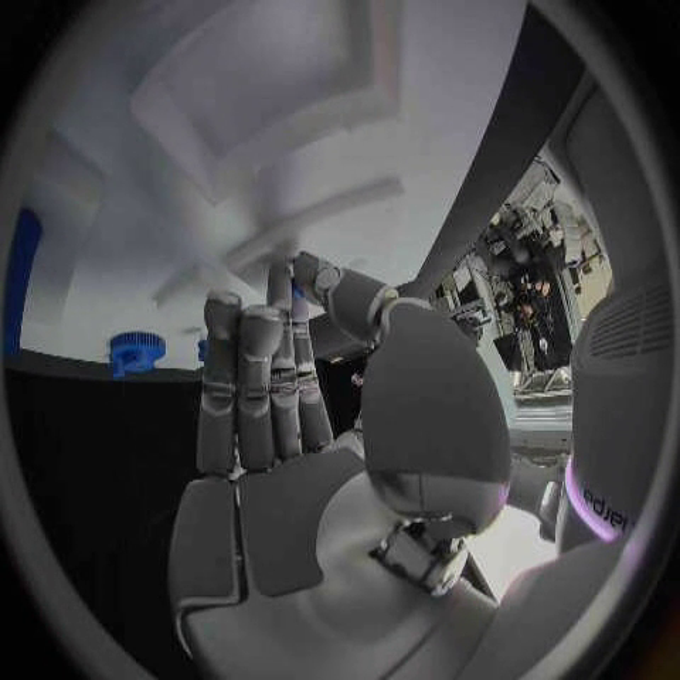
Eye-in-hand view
Q1. From this vantage point, how far off is point (230,407) in cm?
A1. 7.7 centimetres.

Q2. From this vantage point, how far off is point (177,449) in cm?
A2. 55.1 centimetres.

Q3. From this vantage point, how far off is point (234,200) in cm?
A3. 7.3 centimetres.

Q4. From this vantage point, how far off is point (220,390) in cm?
A4. 7.6 centimetres.

Q5. From this vantage point, how far off is point (172,434) in cm?
A5. 55.0 centimetres.

